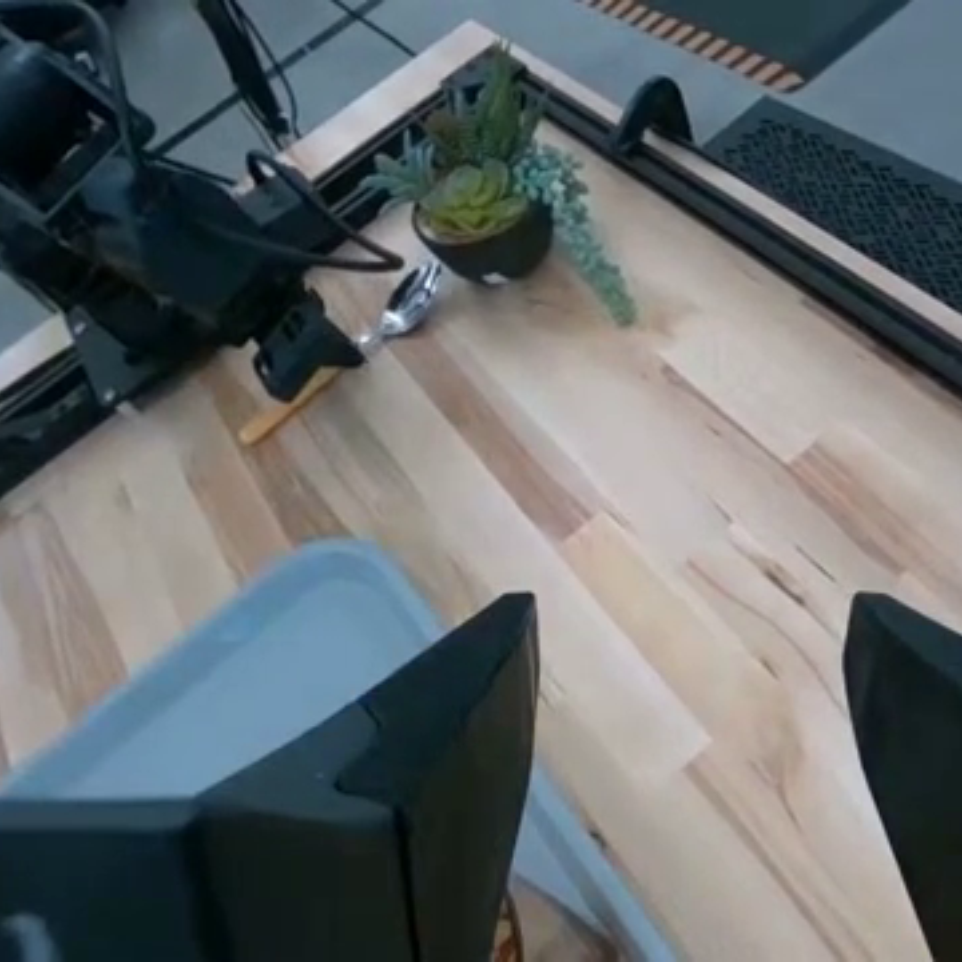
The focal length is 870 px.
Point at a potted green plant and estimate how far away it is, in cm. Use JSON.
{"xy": [490, 188], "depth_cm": 59.3}
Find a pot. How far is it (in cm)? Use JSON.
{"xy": [498, 257], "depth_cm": 61.6}
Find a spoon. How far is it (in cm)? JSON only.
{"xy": [420, 284], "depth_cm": 65.8}
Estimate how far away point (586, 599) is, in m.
0.491
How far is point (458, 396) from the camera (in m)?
0.604
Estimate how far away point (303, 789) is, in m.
0.060
